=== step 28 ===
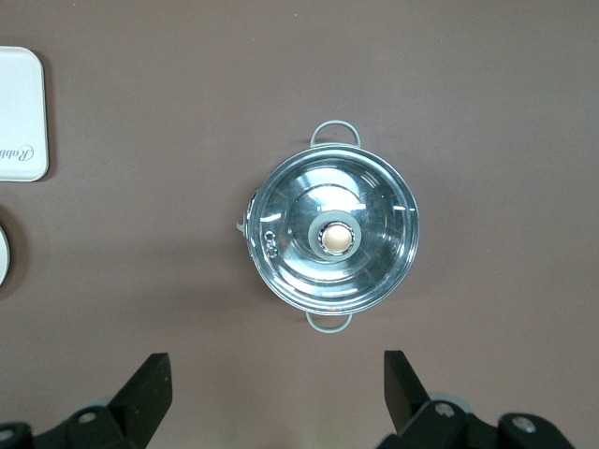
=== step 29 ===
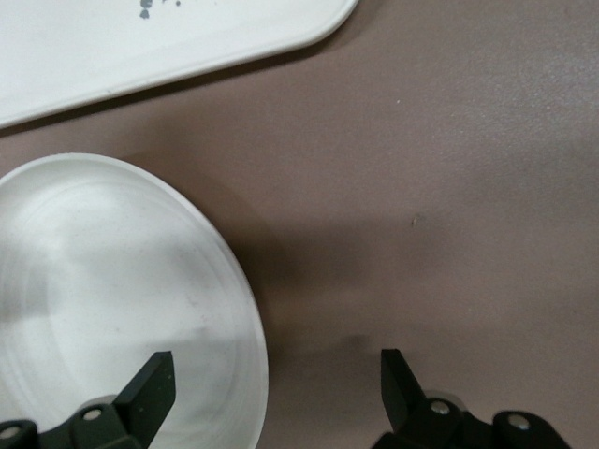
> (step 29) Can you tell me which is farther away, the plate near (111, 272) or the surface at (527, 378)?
The plate near (111, 272) is further.
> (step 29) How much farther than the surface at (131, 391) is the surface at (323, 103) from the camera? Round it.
About 5cm further away.
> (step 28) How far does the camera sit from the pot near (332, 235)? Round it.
The depth is 46cm.
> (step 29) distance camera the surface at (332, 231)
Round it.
Roughly 17cm.
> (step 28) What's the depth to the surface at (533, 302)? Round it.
66cm or so.
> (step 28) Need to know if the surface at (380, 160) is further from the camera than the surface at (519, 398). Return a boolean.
false
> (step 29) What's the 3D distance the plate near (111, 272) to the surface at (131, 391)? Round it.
About 10cm, straight-line.
